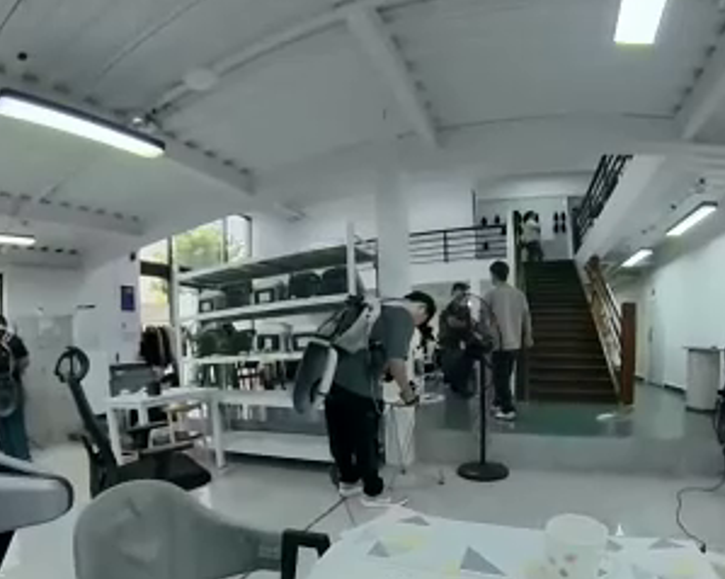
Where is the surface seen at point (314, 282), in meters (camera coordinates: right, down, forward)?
(-0.393, -0.065, 3.057)

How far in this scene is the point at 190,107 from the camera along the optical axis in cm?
272.5

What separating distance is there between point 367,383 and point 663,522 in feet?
6.648

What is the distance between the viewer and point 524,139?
116.10 inches

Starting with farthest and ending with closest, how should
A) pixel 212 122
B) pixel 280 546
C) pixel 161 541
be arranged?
pixel 212 122 → pixel 280 546 → pixel 161 541

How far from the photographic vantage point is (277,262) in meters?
3.271

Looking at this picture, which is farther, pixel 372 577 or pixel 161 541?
pixel 161 541

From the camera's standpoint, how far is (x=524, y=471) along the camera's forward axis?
249.8 centimetres

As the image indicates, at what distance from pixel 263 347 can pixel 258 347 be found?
0.054 m

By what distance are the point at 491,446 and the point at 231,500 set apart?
2155mm

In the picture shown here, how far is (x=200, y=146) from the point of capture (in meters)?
3.295

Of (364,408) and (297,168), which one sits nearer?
(364,408)

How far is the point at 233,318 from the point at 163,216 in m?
2.075

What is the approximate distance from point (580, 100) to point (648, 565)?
3187mm

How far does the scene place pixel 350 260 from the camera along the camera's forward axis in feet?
9.246

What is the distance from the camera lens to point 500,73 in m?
2.487

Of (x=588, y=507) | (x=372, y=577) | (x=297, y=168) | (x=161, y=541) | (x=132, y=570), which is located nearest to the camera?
(x=372, y=577)

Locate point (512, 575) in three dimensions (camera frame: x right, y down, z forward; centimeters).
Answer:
(24.8, 45.1, 44.2)

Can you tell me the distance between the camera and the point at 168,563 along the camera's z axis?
1.877ft

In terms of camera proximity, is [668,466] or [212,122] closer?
[668,466]

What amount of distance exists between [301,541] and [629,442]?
9.563ft

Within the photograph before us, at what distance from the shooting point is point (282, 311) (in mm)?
3202

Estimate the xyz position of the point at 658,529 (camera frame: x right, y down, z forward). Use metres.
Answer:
(1.686, 1.225, 1.374)
